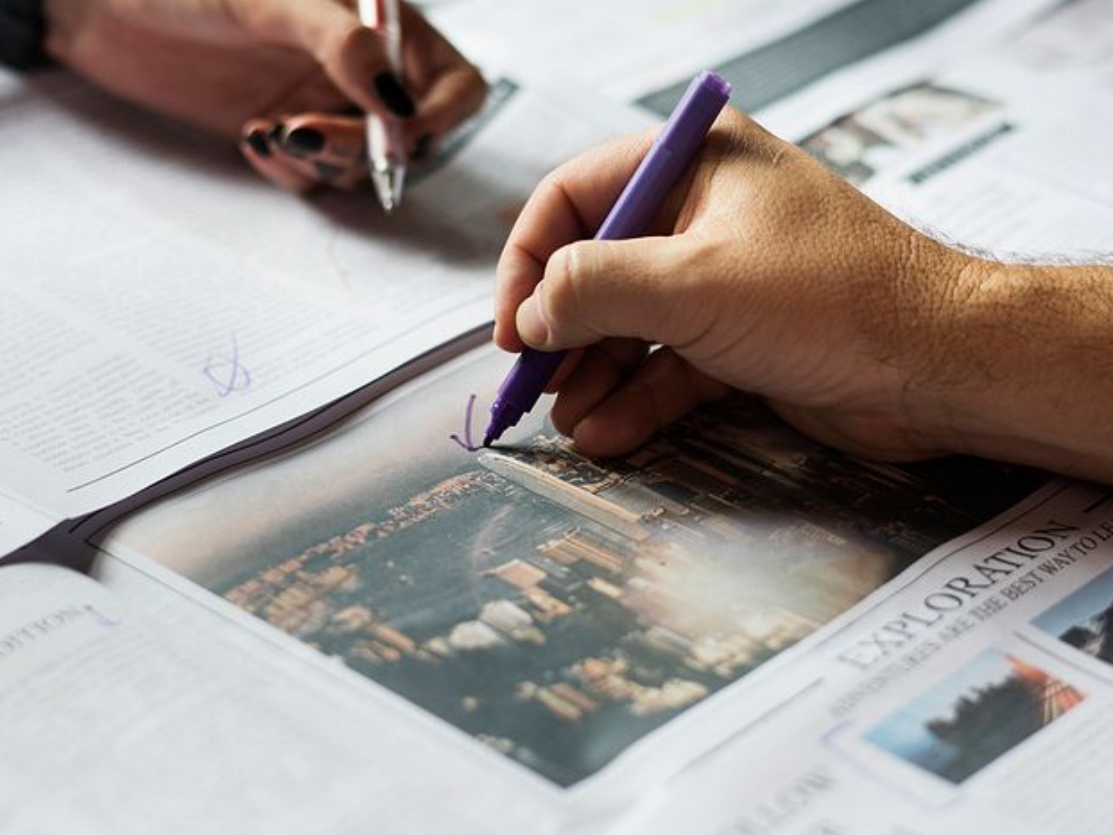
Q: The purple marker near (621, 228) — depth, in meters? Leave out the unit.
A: 0.779
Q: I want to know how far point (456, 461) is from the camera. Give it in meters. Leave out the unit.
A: 0.776
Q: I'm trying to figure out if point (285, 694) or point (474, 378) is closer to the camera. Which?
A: point (285, 694)
